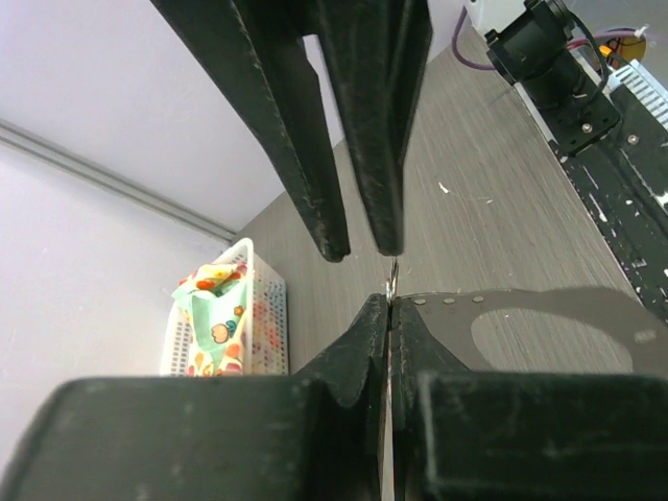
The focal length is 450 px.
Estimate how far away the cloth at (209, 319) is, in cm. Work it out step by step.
True size ≈ 9.5 cm
Opposite edges: (187, 321), (250, 318)
Size in pixels = √((250 - 187)² + (321 - 318)²) = 63 px
Depth = focal length · true size / size in pixels = 450 · 9.5 / 63 = 67.9 cm
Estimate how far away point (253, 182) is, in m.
0.99
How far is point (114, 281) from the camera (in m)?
0.83
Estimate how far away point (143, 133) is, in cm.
85.8
